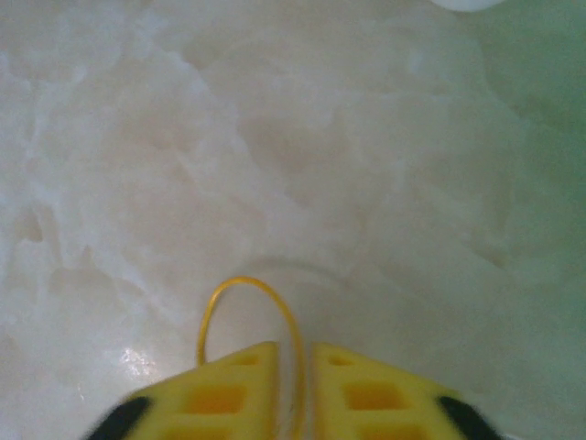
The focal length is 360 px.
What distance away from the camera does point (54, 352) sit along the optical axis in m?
0.11

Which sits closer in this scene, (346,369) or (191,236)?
(346,369)

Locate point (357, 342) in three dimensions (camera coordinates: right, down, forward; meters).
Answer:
(0.018, 0.033, 0.101)

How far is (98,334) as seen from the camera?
4.43 inches

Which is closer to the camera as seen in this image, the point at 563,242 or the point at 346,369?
the point at 346,369

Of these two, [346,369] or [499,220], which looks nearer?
[346,369]

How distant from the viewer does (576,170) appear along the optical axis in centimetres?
9.8

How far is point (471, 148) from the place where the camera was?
10.3 cm

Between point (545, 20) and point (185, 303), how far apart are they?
13.6cm

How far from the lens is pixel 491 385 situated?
0.311 feet

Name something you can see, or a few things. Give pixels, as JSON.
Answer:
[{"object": "yellow cable", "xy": [239, 282]}]

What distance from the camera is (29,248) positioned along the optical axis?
120 mm

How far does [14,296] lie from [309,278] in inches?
3.88

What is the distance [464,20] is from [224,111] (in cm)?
7.9

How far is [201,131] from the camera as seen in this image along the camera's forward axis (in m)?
0.12

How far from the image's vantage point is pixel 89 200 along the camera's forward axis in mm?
119

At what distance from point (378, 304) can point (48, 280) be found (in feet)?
0.35

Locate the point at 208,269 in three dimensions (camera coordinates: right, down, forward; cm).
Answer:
(-2.6, 1.4, 11.0)
